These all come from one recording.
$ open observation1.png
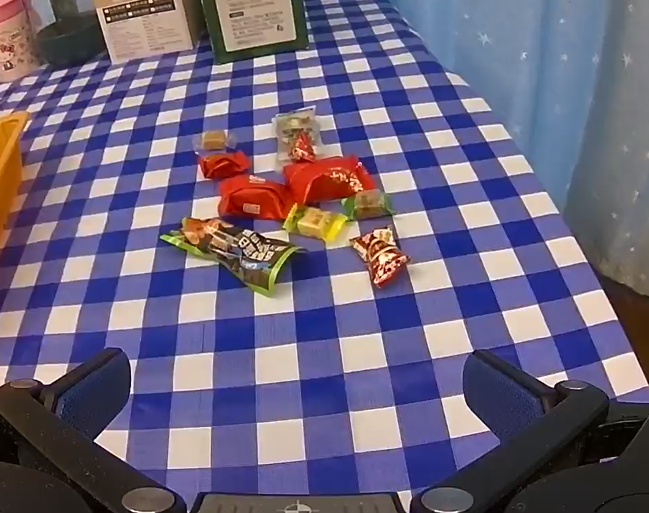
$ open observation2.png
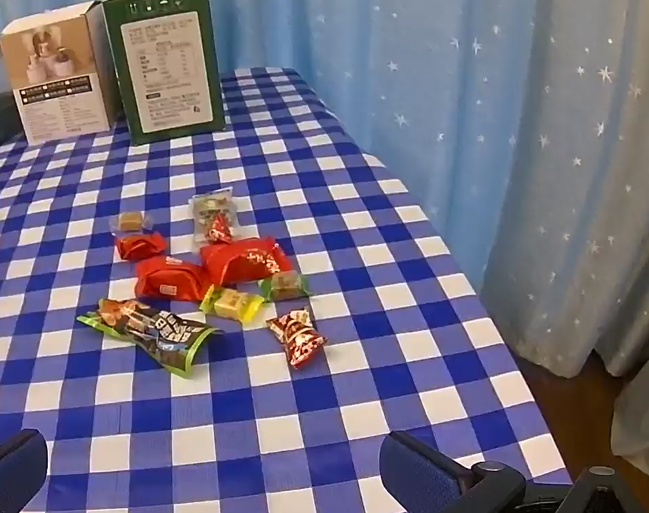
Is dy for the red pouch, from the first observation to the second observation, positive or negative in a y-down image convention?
positive
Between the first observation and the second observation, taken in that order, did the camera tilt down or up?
up
